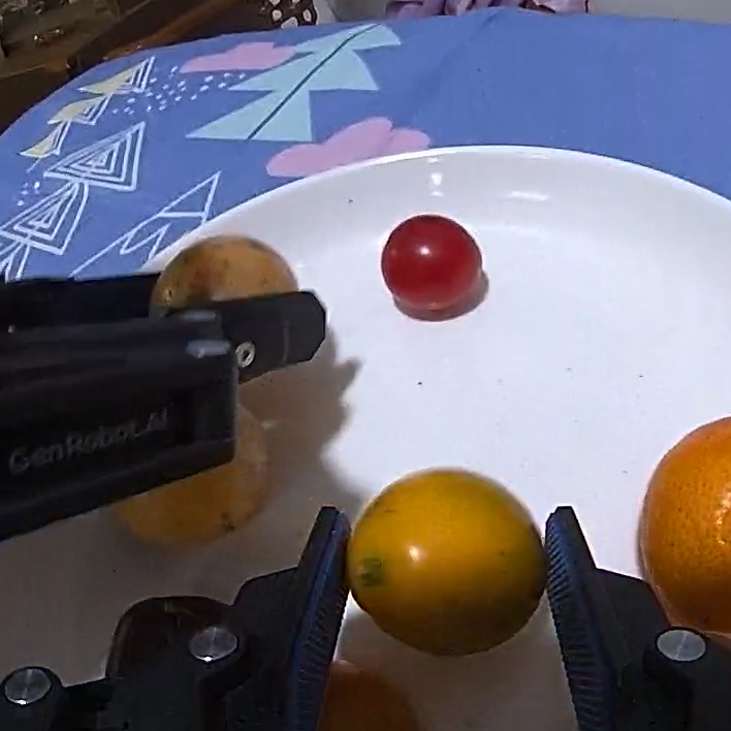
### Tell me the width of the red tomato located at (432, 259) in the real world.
I'd say 3.0 cm.

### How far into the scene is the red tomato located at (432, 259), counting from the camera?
18.9 cm.

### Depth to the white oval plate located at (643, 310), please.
Estimated at 19.0 cm.

